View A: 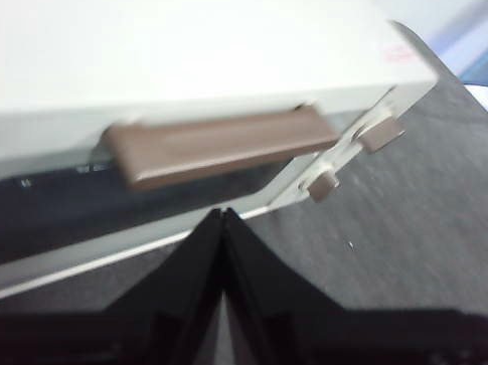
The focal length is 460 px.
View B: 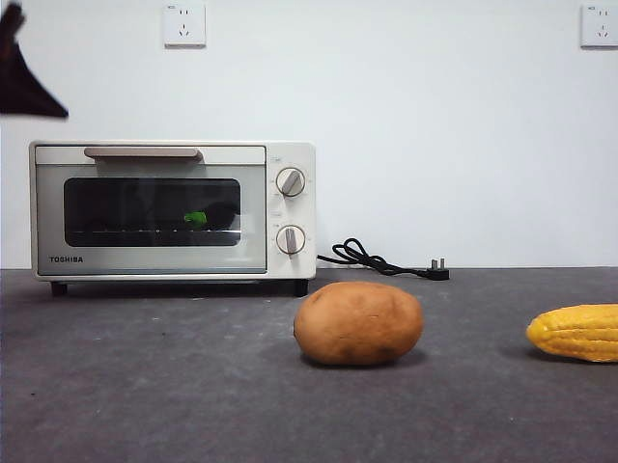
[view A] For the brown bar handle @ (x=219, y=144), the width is 0.027 metres.
